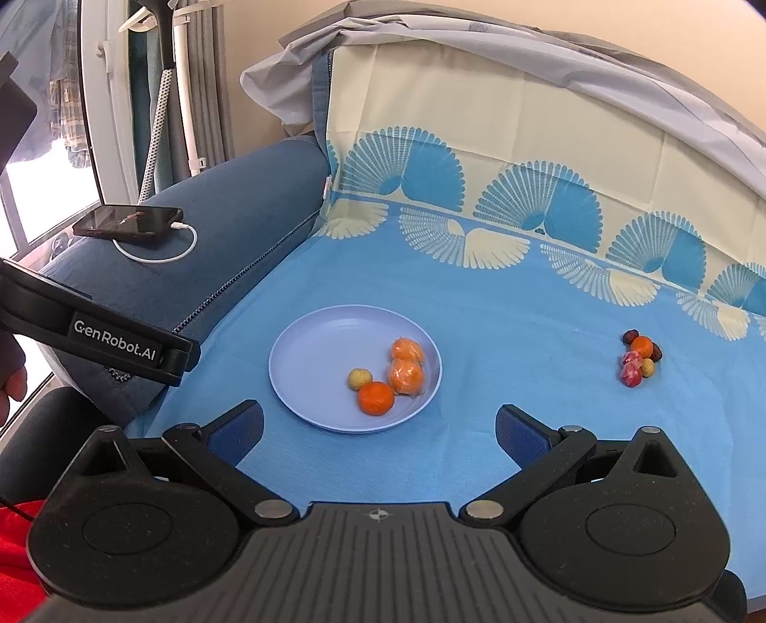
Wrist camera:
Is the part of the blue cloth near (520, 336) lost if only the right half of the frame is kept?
No.
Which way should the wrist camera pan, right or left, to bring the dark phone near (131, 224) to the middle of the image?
Left.
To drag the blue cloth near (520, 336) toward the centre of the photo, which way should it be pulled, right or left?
Left.
